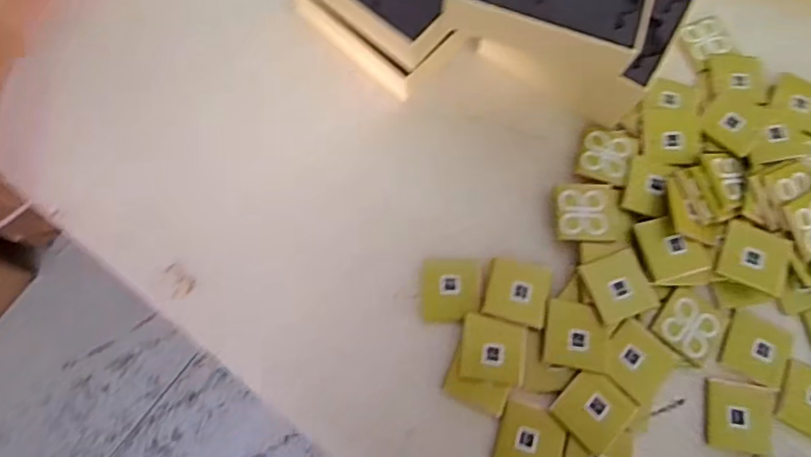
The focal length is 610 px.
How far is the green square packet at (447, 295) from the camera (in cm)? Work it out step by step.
Endpoints: (418, 291), (482, 291)
Physical size ~ 3.8 cm
Apparent size = 482 - 418 = 64 px
Depth = focal length * physical size / apparent size = 610 * 3.8 / 64 = 36.2 cm
